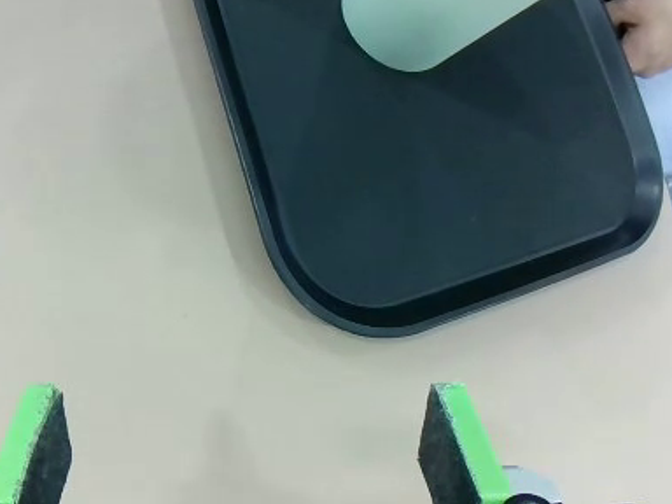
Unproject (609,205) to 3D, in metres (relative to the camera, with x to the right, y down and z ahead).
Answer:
(0.169, -0.029, 0.364)

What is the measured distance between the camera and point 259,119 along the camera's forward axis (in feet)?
0.966

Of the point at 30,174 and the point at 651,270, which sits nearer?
the point at 30,174

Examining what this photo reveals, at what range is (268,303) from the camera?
28.6 cm

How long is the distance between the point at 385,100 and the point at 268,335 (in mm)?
133

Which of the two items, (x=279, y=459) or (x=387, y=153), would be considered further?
(x=387, y=153)

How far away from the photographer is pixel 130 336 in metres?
0.262

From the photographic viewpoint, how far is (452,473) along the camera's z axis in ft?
0.382

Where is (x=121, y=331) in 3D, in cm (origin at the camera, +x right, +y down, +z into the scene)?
(-9.2, 3.4, 26.1)

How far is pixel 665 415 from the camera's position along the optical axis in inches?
14.35

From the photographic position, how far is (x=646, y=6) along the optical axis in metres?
0.429

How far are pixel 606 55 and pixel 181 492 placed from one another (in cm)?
36.3

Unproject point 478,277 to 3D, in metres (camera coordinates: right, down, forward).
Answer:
(0.074, 0.013, 0.323)

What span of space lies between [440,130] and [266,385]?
0.159 m

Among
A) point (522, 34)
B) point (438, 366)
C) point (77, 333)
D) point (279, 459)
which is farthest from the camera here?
point (522, 34)

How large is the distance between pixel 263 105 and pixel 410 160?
7.9 centimetres

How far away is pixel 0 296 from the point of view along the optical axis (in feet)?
0.803

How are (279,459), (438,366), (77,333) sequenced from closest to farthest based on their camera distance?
(77,333) → (279,459) → (438,366)

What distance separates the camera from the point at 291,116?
30.0 cm

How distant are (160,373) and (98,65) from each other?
0.146 metres

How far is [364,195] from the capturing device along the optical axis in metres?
0.307

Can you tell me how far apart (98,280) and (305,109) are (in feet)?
0.419

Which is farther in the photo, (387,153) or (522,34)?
(522,34)
